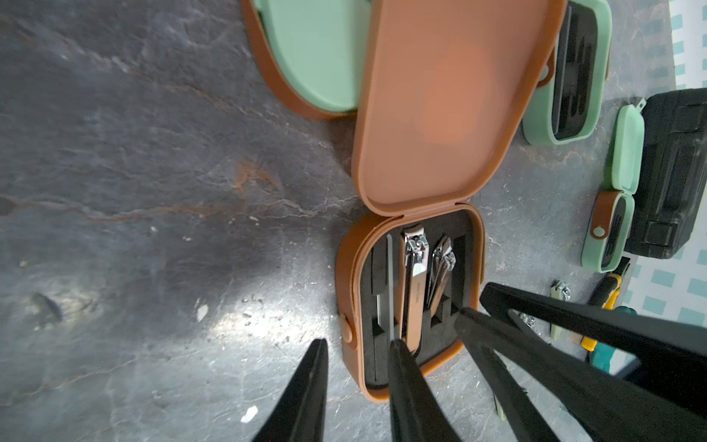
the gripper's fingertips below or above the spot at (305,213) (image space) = below
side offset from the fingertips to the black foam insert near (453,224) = 6 centimeters right
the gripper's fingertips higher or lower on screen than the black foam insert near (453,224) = lower
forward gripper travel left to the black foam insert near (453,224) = 8 centimeters
